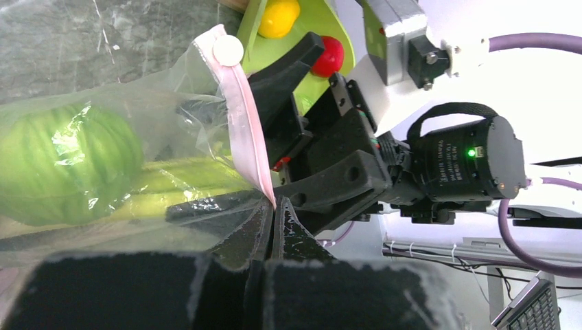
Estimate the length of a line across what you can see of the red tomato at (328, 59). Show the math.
True size ≈ 7.8 cm
Edge pixels: (323, 77), (336, 39)
Size in the image = √((336 − 323)² + (77 − 39)²) = 40 px
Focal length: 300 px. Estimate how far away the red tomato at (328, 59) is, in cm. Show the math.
Depth = focal length × true size / size in the image = 300 × 7.8 / 40 = 58.5 cm
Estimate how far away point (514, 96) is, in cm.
61.2
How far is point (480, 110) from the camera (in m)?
0.21
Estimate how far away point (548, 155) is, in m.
0.60
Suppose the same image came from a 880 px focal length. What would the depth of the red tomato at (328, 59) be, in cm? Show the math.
Depth = focal length × true size / size in the image = 880 × 7.8 / 40 = 171.6 cm
